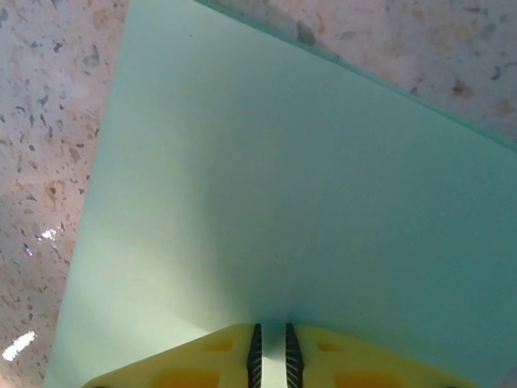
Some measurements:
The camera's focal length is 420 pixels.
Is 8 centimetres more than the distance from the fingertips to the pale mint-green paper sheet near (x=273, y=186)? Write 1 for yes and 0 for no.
1
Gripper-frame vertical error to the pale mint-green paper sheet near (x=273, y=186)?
up by 3.6 centimetres
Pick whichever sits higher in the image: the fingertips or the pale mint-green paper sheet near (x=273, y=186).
the pale mint-green paper sheet near (x=273, y=186)
